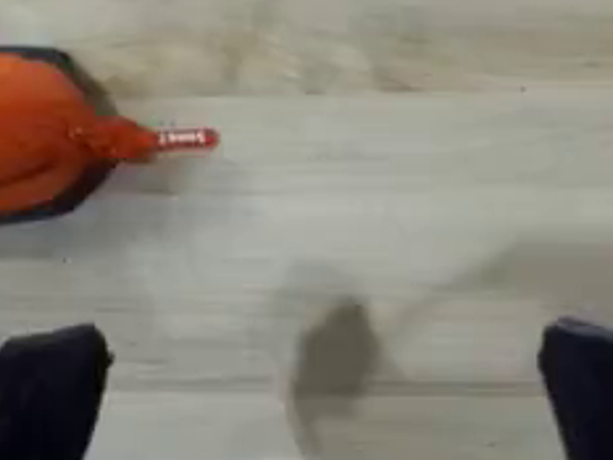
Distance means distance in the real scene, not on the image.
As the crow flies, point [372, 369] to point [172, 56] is 7 inches.
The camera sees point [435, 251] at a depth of 17 inches.
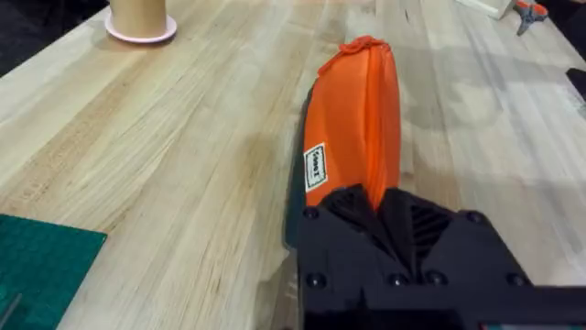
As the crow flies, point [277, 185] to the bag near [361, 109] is 4 inches.
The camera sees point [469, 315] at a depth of 4 inches.
